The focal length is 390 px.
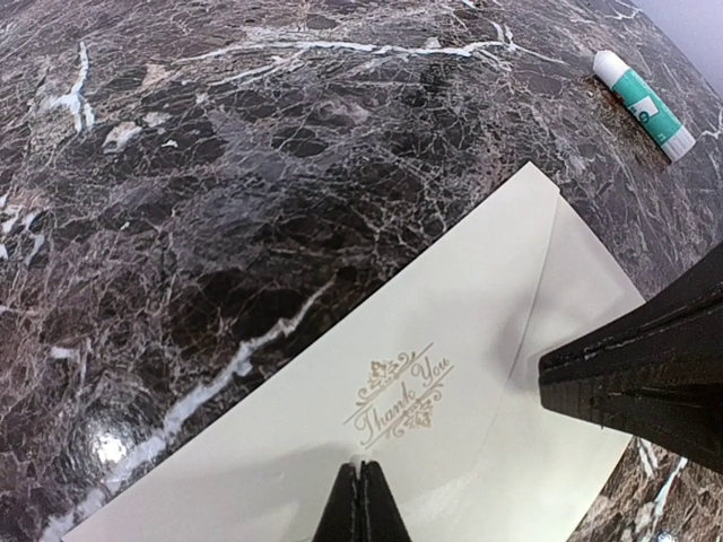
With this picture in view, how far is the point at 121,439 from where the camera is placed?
89 mm

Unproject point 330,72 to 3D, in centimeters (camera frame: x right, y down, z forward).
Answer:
(-0.9, -8.6, 15.2)

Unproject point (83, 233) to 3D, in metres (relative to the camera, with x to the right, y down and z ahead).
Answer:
(-0.090, -0.013, 0.108)

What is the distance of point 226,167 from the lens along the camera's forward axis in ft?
0.414

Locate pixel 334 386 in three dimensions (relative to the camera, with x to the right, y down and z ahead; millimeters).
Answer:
(-5, 32, 105)

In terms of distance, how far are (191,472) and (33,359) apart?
0.062 m

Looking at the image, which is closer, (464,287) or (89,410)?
(89,410)

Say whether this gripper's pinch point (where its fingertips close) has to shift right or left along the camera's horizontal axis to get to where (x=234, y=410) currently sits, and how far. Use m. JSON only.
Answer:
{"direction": "left", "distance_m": 0.035}

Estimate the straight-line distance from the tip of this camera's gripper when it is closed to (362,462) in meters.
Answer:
0.006

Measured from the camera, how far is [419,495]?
9.7 centimetres

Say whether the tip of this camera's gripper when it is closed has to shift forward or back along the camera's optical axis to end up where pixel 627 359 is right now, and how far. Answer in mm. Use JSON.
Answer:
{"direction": "back", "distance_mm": 19}

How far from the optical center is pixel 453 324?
0.388 feet

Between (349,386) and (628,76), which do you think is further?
(628,76)

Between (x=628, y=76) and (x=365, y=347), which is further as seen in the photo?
(x=628, y=76)

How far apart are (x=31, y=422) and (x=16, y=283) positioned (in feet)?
0.152

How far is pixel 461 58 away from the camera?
0.577 feet

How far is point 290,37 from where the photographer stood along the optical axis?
0.158 m

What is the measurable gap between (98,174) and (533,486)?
18.3cm

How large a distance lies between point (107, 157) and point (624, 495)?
0.234 metres

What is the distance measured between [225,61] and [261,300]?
11.0 cm

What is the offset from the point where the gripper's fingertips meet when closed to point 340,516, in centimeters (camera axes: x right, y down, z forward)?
(-0.5, -0.6, -2.6)

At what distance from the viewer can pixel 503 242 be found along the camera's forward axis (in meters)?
0.134

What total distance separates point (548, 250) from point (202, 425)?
0.134 m

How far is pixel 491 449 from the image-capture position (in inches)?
4.14

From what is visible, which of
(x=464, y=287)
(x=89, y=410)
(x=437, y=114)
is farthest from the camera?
(x=437, y=114)

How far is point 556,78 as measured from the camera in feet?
0.625

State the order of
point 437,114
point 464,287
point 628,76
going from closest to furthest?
point 464,287, point 437,114, point 628,76
